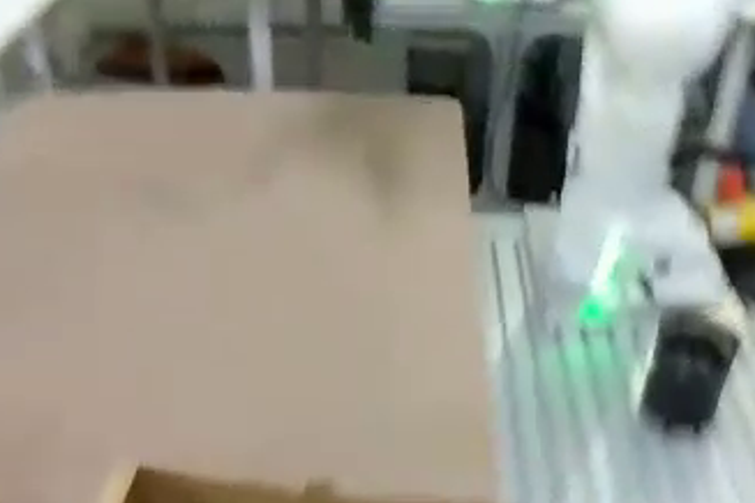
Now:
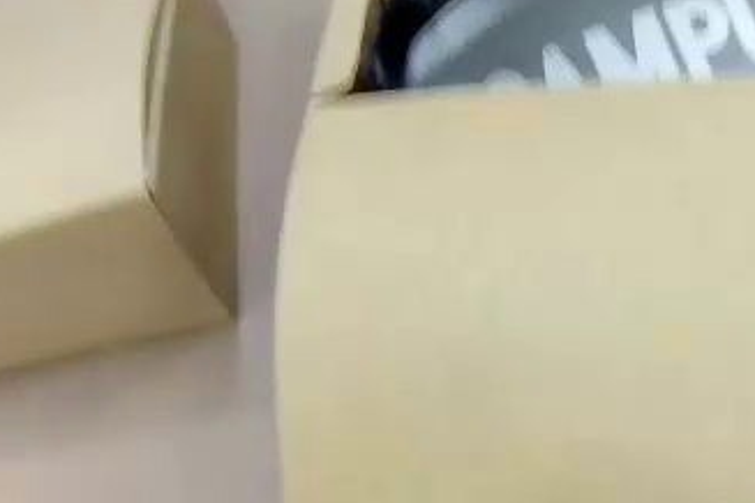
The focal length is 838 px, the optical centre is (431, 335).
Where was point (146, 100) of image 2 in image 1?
out of view
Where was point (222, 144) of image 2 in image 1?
out of view
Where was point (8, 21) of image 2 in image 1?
out of view
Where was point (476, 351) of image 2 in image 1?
out of view
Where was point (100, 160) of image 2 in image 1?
out of view
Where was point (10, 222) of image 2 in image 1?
out of view
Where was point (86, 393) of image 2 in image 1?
out of view
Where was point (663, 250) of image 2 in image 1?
out of view
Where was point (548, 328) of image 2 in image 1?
out of view
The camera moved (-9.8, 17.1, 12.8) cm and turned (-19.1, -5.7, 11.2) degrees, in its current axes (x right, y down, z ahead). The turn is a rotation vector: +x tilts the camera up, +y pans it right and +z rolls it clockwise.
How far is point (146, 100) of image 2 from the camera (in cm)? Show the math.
Match in image 1: out of view, so can't triangulate
Depth by eye ≈ 27.1 cm
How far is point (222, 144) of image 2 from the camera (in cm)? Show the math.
Match in image 1: out of view, so can't triangulate
Depth by eye ≈ 35.6 cm
